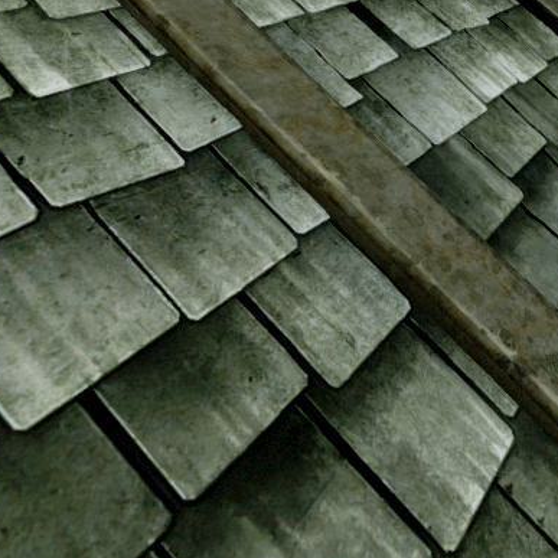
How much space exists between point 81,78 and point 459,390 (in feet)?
7.82

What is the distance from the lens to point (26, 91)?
2.19 m

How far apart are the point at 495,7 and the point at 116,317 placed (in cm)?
479

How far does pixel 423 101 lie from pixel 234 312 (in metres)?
2.24

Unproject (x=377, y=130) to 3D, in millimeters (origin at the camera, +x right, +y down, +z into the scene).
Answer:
(632, -949, 2898)

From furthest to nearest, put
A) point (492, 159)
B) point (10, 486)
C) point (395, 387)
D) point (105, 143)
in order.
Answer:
point (492, 159) > point (105, 143) > point (395, 387) > point (10, 486)

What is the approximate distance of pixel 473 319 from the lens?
2.21m

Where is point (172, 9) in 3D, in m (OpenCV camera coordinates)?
(-0.60, -1.54, 2.65)

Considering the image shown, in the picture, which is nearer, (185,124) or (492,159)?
(185,124)

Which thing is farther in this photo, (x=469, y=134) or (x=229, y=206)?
(x=469, y=134)

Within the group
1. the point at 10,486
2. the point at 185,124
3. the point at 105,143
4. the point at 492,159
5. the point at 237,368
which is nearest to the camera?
the point at 10,486

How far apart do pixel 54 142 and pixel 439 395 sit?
2084mm

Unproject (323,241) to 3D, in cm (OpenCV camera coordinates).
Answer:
(23, -19, 233)

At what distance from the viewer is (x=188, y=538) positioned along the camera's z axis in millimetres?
1539

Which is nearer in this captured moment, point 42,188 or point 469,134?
point 42,188

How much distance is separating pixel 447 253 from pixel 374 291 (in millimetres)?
473

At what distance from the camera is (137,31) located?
2.64 meters

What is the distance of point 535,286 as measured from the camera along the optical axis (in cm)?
266

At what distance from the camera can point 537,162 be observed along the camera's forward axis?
131 inches

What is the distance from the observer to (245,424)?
1.77 m

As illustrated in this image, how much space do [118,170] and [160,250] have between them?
0.45m

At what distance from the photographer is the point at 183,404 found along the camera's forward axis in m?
1.74

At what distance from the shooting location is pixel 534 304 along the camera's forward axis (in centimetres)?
239
